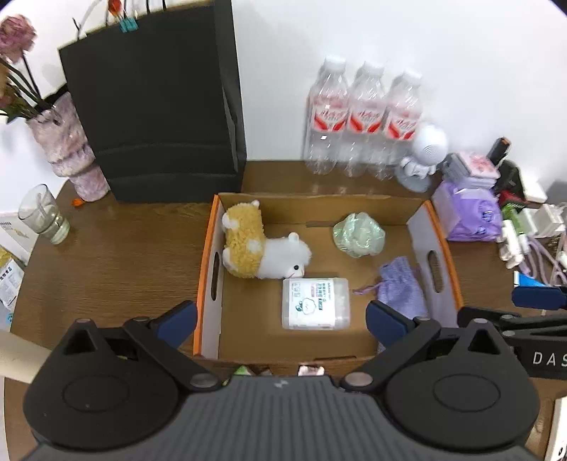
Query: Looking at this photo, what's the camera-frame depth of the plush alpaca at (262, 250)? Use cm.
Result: 34.2
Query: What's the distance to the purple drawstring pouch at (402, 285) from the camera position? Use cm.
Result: 31.9
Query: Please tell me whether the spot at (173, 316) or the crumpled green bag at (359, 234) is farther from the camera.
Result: crumpled green bag at (359, 234)
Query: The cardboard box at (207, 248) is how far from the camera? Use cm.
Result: 31.8
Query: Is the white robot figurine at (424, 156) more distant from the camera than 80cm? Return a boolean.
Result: false
